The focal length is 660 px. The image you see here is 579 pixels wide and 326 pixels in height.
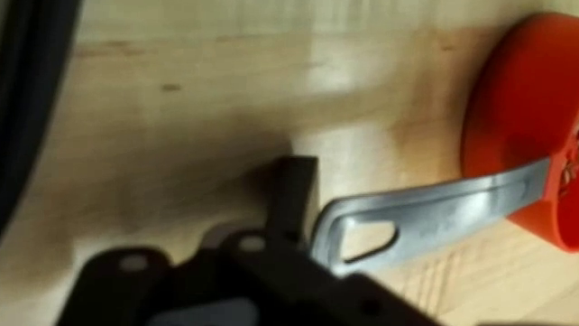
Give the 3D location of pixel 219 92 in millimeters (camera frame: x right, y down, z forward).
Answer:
(-14, -14, 134)

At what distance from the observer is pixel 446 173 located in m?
0.199

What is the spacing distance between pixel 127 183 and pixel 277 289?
41 millimetres

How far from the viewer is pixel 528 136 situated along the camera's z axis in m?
0.172

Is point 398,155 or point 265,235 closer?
point 265,235

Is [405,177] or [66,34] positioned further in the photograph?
[405,177]

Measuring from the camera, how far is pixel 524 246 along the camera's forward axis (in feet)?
0.843

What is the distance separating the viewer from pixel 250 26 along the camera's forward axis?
0.437ft

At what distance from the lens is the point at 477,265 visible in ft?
0.767

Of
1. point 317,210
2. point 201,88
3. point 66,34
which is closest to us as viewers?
point 66,34

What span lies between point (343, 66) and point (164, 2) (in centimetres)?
4.8

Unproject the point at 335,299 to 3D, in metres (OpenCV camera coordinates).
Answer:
(0.007, 0.019, 0.094)

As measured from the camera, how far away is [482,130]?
18.9cm

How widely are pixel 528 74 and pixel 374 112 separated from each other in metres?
0.048

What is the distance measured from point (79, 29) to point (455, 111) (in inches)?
4.45

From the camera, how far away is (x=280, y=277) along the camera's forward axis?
0.350ft

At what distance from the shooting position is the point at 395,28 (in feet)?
0.526

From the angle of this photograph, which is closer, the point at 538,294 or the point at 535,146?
the point at 535,146

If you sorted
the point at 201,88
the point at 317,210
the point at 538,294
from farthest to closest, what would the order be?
the point at 538,294
the point at 317,210
the point at 201,88

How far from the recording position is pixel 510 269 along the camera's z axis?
0.835 ft

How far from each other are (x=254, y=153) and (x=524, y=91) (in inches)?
3.17

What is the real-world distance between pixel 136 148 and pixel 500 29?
117mm

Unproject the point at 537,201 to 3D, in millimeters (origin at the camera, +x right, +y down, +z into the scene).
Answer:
(65, 10, 169)
